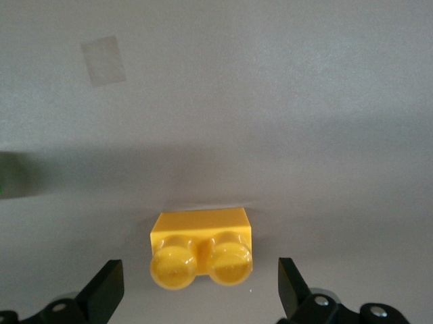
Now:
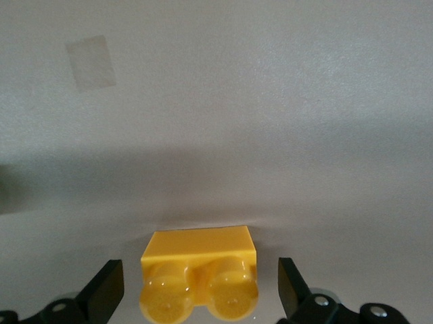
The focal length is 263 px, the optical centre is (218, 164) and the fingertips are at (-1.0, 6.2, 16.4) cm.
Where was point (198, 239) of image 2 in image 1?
[200, 219]
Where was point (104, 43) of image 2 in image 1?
[115, 43]
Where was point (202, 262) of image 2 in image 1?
[204, 236]
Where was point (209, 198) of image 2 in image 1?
[210, 183]
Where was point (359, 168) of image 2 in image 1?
[346, 156]
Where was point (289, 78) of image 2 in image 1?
[282, 74]
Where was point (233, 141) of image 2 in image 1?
[231, 131]
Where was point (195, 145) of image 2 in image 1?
[197, 135]
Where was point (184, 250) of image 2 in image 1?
[188, 227]
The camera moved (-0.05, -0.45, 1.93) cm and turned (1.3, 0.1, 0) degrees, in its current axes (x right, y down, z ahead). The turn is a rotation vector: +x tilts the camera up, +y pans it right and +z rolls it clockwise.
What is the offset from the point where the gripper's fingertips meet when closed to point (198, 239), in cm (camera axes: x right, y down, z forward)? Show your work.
Same point in image 1: (200, 219)
Lens distortion: small
Without the rotation = (200, 219) rotated by (-1.3, -0.1, 0) degrees = (199, 225)
Disparity in y = 225 - 239 = -14 px
Pixels from centre = 225 - 164 = 61 px
Depth = (focal length * move down - pixels from centre * move ahead) / disparity = (263 * (-0.45) - 61 * 1.93) / (-14) = (-118.35 - 117.73) / (-14) = -236.08 / (-14) = 16.9 cm
Right of the camera = (x - centre x) * depth / focal length = (198 - 218) * 16.9 / 263 = -1.3 cm
Down from the camera = (y - centre y) * depth / focal length = (239 - 164) * 16.9 / 263 = 4.8 cm
Offset = (right, down, depth) - fingertips = (-1.3, 4.8, 16.9) - (-1.0, 6.2, 16.4) = (-0.3, -1.4, 0.5) cm
Between the fingers? maybe
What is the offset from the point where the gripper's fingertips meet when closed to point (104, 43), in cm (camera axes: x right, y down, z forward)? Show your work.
Same point in image 1: (115, 43)
Lens distortion: small
Without the rotation = (115, 43) rotated by (-1.3, -0.1, 0) degrees = (116, 50)
Disparity in x = 116 - 104 = 12 px
Pixels from centre = 116 - 218 = -102 px
Depth = (focal length * move right - pixels from centre * move ahead) / disparity = (263 * (-0.05) - (-102) * 1.93) / 12 = (-13.15 - (-196.86)) / 12 = 183.71 / 12 = 15.3 cm
Right of the camera ≈ -6.7 cm
Down from the camera ≈ -7.2 cm
Offset = (right, down, depth) - fingertips = (-6.7, -7.2, 15.3) - (-1.0, 6.2, 16.4) = (-5.7, -13.4, -1.1) cm
Between the fingers? no
